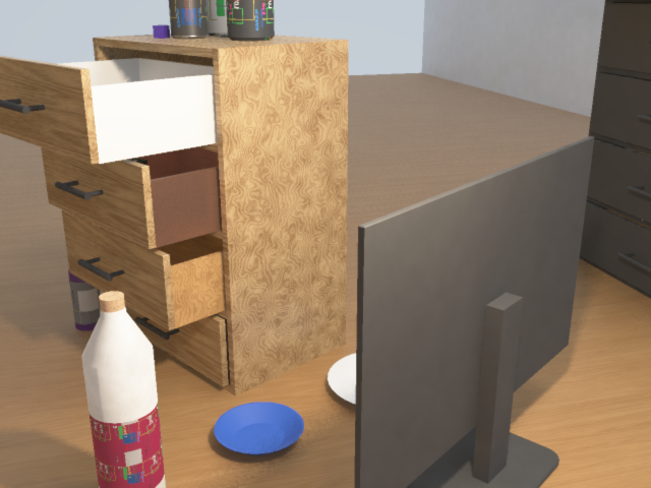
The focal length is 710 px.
Of the monitor @ (x=465, y=324) and the spot at pixel (x=78, y=300), which has the smaller depth? the monitor @ (x=465, y=324)
distance from camera to the plate @ (x=258, y=428)? 114.8 cm
what is distance between the bottle @ (x=122, y=401) and the spot at pixel (x=78, y=300) 63.1 cm
what is the distance from camera to the spot at pixel (x=230, y=117) minus the distance to the bottle @ (x=122, y=401) 20.4 cm
which is deeper the spot at pixel (x=43, y=211) or the spot at pixel (x=55, y=174) the spot at pixel (x=43, y=211)
The plate @ (x=258, y=428) to the monitor @ (x=465, y=324), how far? 42.3 cm
Tell me the distance between the camera and the spot at pixel (x=115, y=110). 98.2 cm
